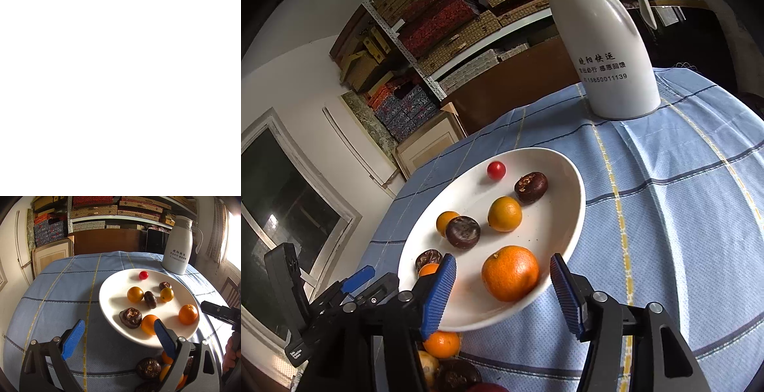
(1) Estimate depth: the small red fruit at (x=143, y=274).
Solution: 0.278 metres.
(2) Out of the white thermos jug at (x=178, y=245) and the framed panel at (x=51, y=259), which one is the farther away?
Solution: The framed panel.
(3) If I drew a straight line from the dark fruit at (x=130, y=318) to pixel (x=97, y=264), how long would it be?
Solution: 0.324 metres.
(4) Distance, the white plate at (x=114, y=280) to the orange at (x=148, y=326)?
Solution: 0.157 metres.
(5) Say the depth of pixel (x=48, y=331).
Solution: 0.151 metres.
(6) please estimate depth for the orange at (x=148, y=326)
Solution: 0.141 metres.
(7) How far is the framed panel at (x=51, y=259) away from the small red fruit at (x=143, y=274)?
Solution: 1.146 metres.
